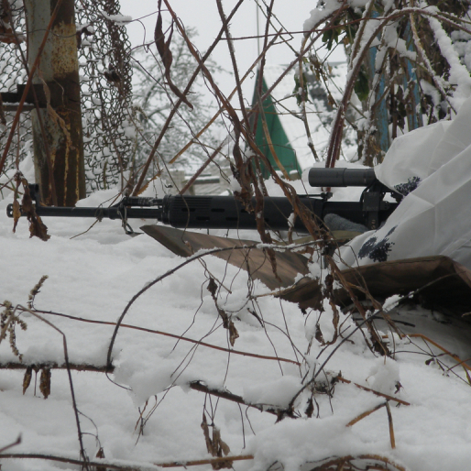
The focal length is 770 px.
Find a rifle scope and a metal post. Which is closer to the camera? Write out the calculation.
Rifle scope: at (341, 177), depth ≈ 177.3 cm
Metal post: at (42, 9), depth ≈ 233.6 cm
Comparison: 177.3 < 233.6
Answer: rifle scope
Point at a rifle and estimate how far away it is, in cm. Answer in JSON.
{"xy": [237, 210], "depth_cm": 188.5}
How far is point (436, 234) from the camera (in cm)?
151.2
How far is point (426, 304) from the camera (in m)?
1.508
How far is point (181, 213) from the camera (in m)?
1.916
